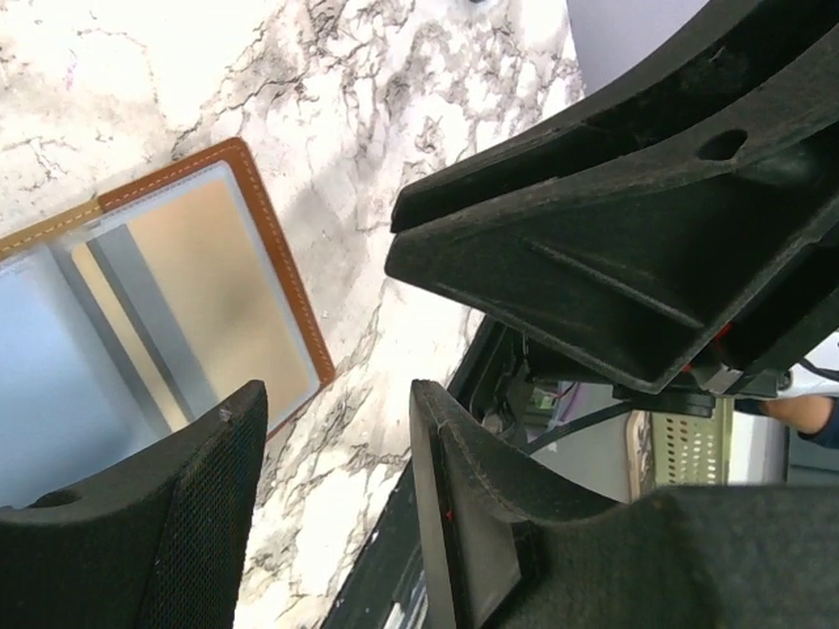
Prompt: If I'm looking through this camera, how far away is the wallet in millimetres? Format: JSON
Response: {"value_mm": 141}

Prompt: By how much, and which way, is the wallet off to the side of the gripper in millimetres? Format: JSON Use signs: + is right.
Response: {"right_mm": -75}

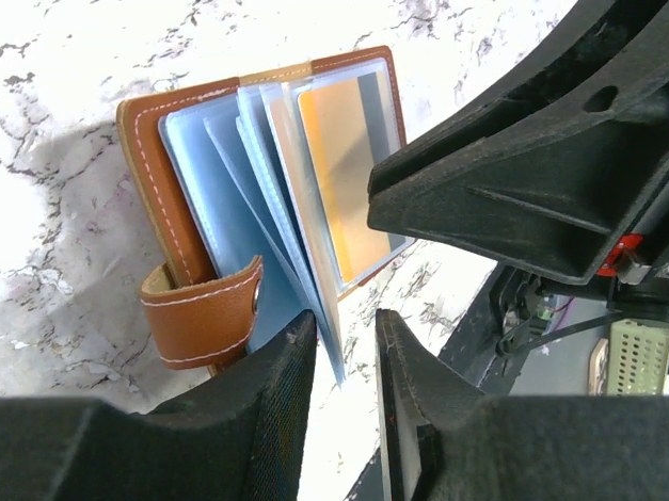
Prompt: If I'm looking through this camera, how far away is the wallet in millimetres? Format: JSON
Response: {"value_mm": 132}

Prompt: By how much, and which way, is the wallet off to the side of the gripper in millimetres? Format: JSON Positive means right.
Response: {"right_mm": -25}

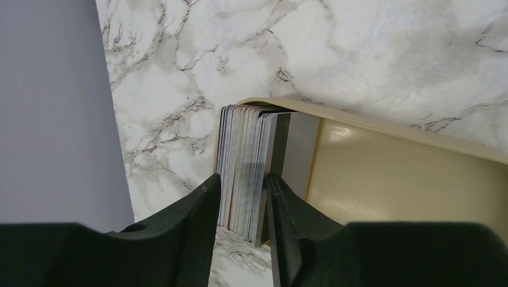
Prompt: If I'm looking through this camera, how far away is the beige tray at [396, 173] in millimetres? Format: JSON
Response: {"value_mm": 165}

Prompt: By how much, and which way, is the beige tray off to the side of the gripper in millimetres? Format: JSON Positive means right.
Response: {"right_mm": 97}

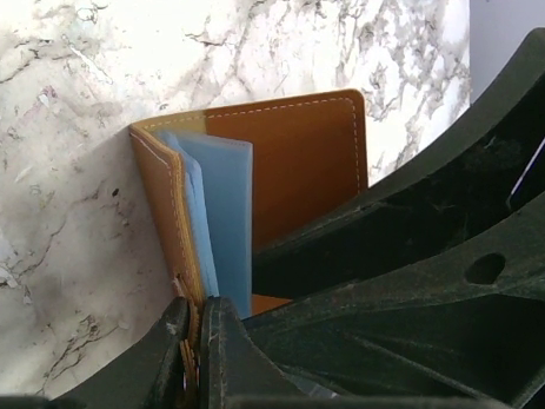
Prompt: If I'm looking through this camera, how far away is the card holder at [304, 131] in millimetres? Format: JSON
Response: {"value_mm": 186}

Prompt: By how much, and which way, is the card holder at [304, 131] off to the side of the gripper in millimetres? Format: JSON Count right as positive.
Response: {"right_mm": 37}

